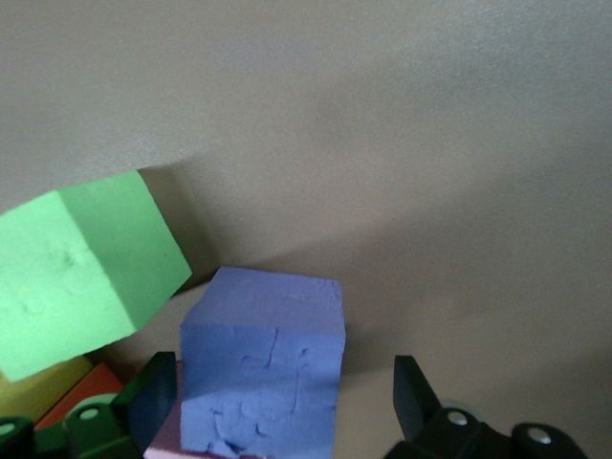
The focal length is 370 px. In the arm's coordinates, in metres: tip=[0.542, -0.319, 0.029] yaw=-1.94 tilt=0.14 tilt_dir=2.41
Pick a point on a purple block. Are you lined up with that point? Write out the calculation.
Purple block: at (263, 374)
Where the gripper would land: (285, 373)
Gap right in the picture ≈ -0.005 m
Gap up in the picture ≈ 0.015 m
Picture right, in the arm's axes = (cos(yaw), sin(yaw)) = (cos(-1.94), sin(-1.94)) = (-0.361, -0.933)
Picture up, in the arm's axes = (-sin(yaw), cos(yaw)) = (0.933, -0.361)
Move = gap right × picture right + gap up × picture up = -0.005 × (-0.361, -0.933) + 0.015 × (0.933, -0.361) = (0.016, -0.001) m
New position = tip + move = (0.542, -0.319) + (0.016, -0.001) = (0.558, -0.320) m
Length of the move = √(0.016² + (-0.001)²) = 0.016 m
Lined up (within 0.02 m)? 0.016 < 0.02, so yes
